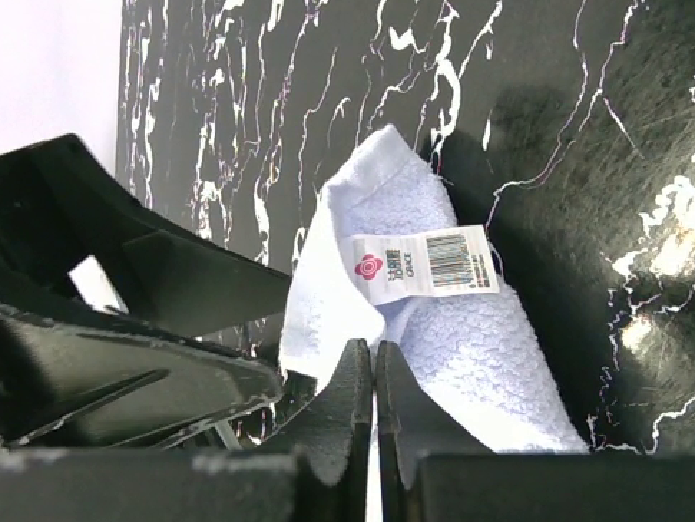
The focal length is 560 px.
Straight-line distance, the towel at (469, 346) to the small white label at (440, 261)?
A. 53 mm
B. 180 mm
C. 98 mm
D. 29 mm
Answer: D
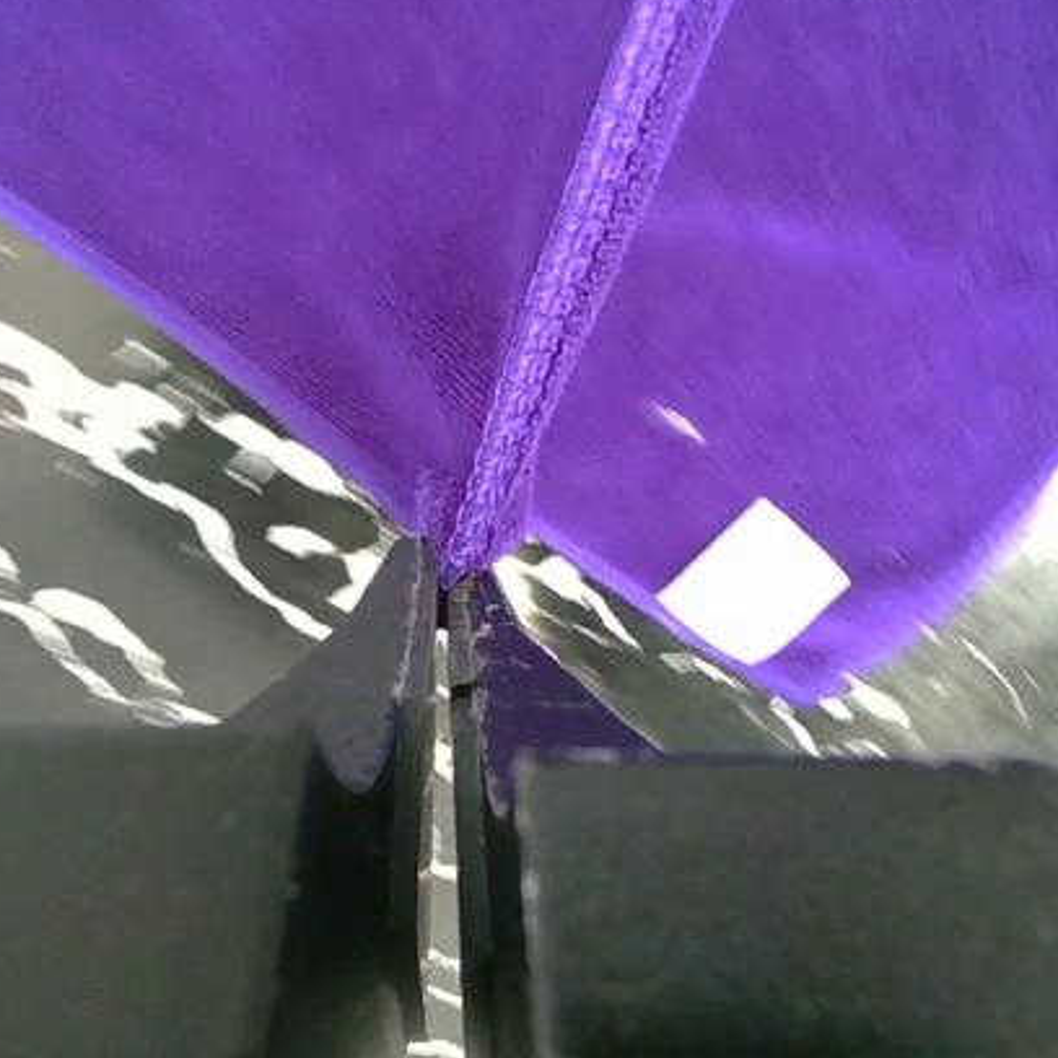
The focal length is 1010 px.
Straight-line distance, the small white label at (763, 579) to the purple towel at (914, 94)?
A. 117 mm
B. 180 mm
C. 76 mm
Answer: A
